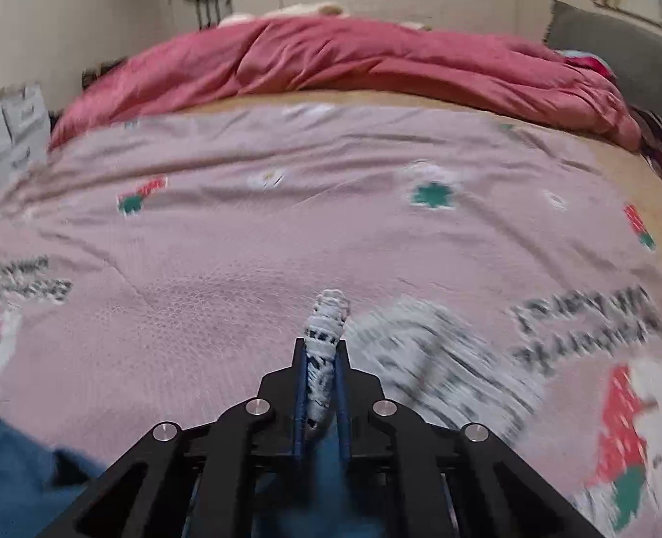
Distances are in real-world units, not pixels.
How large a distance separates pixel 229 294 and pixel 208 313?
0.02 meters

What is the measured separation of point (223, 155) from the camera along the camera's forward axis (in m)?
0.30

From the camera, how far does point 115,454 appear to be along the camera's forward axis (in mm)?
113

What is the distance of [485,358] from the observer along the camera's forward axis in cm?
14.5

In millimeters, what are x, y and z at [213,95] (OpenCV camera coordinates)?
(-257, -388, 548)

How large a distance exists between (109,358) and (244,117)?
1.159 feet

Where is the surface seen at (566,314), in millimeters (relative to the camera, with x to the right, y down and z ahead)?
(163, 30, 158)

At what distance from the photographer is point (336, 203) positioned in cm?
24.3

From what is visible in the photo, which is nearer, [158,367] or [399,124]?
[158,367]

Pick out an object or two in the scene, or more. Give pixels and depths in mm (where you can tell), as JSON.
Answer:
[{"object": "grey headboard", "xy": [635, 71]}, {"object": "rumpled red quilt", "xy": [347, 67], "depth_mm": 519}]

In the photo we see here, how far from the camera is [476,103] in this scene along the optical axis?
48.5cm

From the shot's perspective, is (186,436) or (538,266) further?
(538,266)

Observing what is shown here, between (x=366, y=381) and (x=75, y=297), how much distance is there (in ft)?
0.83

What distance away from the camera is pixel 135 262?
0.21 meters

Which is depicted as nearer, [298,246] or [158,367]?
[158,367]

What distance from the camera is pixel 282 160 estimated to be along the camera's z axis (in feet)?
0.93

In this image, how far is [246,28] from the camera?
52.4cm

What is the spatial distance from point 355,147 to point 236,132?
0.17m
